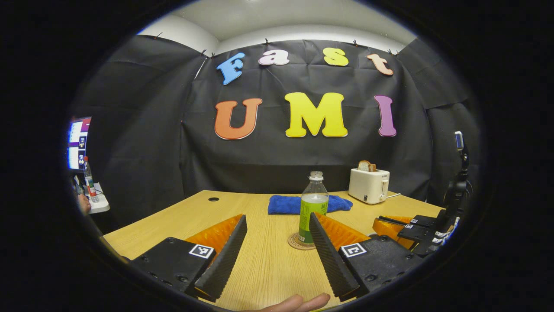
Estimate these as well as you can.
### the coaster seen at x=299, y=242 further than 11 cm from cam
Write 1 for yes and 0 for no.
1

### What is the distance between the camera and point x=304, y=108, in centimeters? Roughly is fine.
Around 67 cm.

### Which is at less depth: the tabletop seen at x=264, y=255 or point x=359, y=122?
The tabletop seen at x=264, y=255.

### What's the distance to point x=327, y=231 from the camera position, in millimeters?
Around 102 mm.

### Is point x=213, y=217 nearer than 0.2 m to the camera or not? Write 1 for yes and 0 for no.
0

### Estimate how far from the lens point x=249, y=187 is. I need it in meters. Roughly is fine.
Around 0.71 m.

